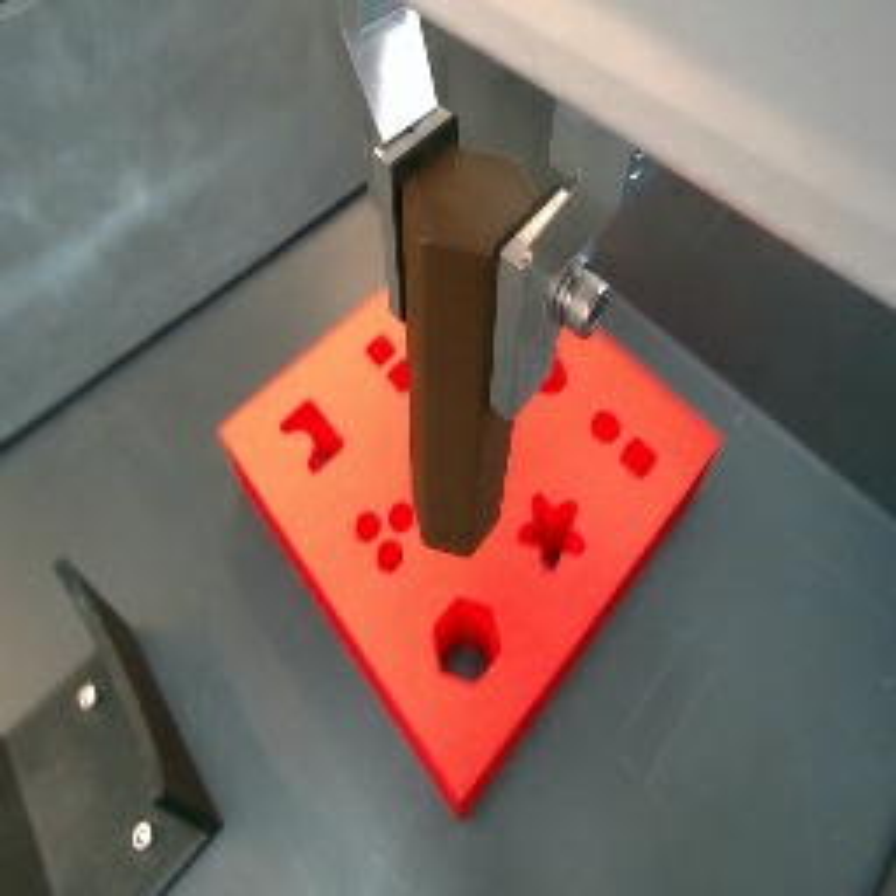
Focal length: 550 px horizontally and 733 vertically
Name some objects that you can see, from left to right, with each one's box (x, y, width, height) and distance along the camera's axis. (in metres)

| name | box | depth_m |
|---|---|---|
| black metal bracket | [0, 560, 220, 336] | 0.300 |
| red shape sorting board | [220, 294, 501, 522] | 0.330 |

